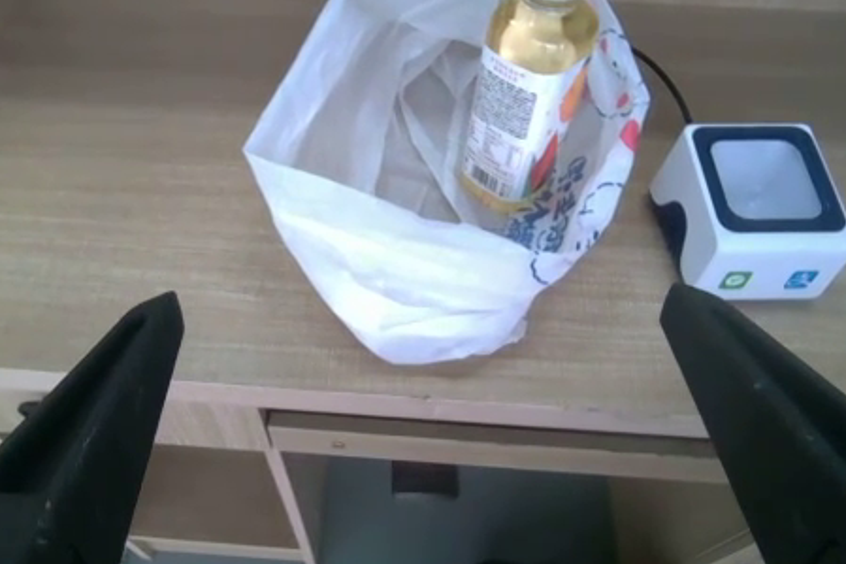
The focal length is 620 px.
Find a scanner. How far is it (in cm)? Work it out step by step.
Position in the image: (758, 212)
Edges: (754, 125), (754, 298)
Span in the image = 298 - 125 = 173 px
Actual span ~ 12.3 cm
Distance = focal length * actual span / span in the image = 620 * 12.3 / 173 = 44.1 cm
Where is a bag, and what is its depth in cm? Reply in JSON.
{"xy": [400, 266], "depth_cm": 36.4}
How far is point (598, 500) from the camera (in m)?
1.08
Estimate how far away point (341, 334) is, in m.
0.42
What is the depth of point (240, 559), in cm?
100.9
